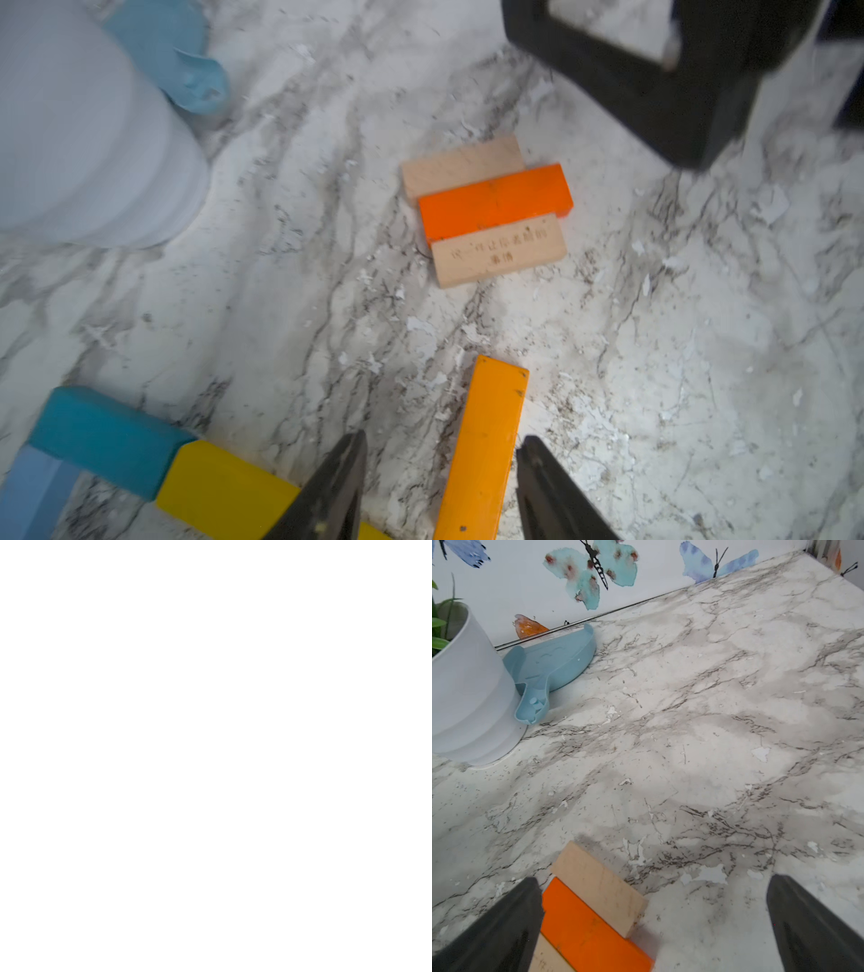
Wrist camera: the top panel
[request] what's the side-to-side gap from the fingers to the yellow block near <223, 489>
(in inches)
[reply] Left: 4.2 in
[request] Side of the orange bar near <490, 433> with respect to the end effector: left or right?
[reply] Right
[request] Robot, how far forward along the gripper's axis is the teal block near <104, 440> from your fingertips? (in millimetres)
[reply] 49 mm
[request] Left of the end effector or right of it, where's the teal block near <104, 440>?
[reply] Left
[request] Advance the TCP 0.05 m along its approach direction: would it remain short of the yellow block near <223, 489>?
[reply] No
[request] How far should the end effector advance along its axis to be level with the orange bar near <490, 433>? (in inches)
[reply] 1.6 in
